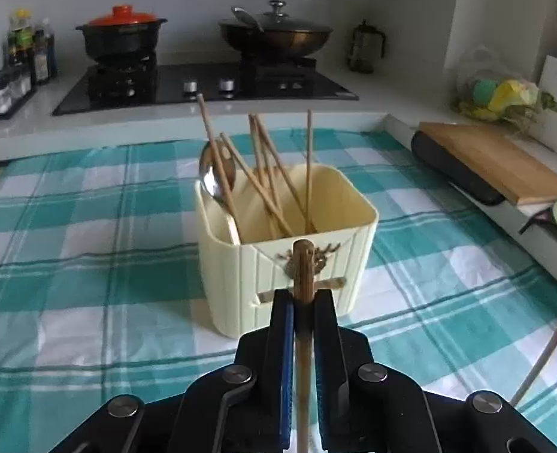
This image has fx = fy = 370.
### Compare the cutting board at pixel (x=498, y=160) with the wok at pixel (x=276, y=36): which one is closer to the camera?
The cutting board.

